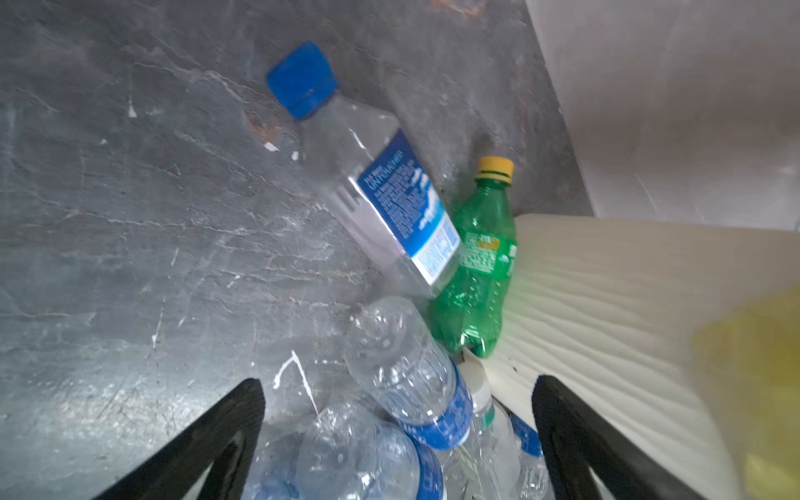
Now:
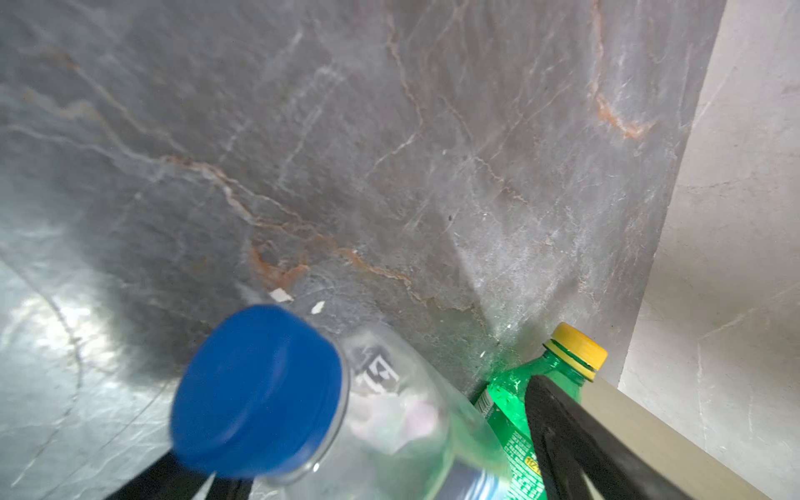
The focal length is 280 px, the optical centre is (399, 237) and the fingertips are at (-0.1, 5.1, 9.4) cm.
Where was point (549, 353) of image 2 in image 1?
[479, 183]
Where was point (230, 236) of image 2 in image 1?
[233, 110]
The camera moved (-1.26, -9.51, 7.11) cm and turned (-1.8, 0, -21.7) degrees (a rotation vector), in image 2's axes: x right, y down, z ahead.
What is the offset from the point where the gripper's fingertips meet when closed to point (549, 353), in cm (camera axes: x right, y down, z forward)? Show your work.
In image 1: (479, 183)
Lens distortion: small, but non-square pixels can throw off triangulation
Depth ≈ 18.6 cm
Right of the camera ≈ 10.0 cm
Down from the camera ≈ 7.2 cm
Offset = (right, down, depth) - fingertips = (10.0, 7.2, 18.6) - (-0.1, 5.1, 9.4) = (10.1, 2.1, 9.2) cm
Would the fingertips close on that exact spot? no
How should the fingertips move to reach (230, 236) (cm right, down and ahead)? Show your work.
In image 1: (233, 110)
Lens distortion: small, but non-square pixels can throw off triangulation
Depth ≈ 7.5 cm
Right of the camera = (x - centre x) × depth / focal length = (230 - 399) × 7.5 / 280 = -4.5 cm
Down from the camera = (y - centre y) × depth / focal length = (236 - 237) × 7.5 / 280 = 0.0 cm
Offset = (right, down, depth) - fingertips = (-4.5, 0.0, 7.5) - (-0.1, 5.1, 9.4) = (-4.4, -5.1, -1.9) cm
Would the fingertips close on that exact spot? no
